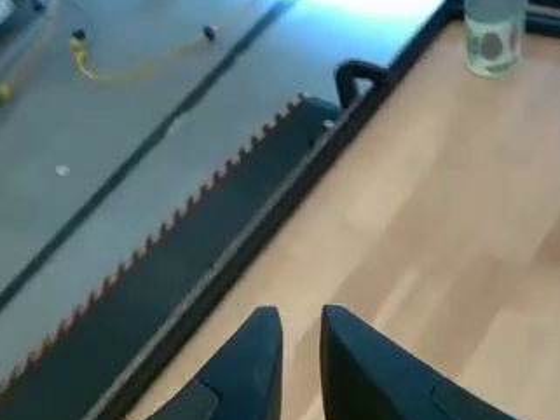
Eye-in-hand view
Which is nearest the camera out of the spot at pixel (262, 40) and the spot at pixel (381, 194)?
the spot at pixel (381, 194)
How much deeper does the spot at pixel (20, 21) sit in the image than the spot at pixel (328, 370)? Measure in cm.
about 297.8 cm
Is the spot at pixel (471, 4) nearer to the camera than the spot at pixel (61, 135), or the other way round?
the spot at pixel (471, 4)
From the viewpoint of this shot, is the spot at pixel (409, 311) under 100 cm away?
yes
